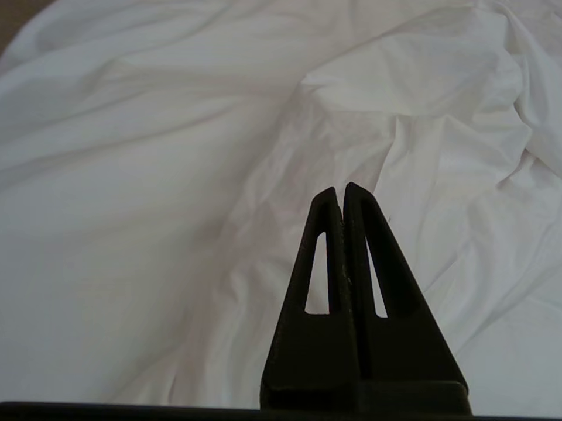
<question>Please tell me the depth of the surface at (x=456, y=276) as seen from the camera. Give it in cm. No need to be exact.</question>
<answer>31</answer>
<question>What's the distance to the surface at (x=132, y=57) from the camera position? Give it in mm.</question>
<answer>437</answer>
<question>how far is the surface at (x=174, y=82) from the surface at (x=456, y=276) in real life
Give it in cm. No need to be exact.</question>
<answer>34</answer>
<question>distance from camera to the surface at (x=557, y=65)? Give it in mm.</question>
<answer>432</answer>
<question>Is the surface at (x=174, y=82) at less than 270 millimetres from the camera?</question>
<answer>No</answer>
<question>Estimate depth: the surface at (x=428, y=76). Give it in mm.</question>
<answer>358</answer>
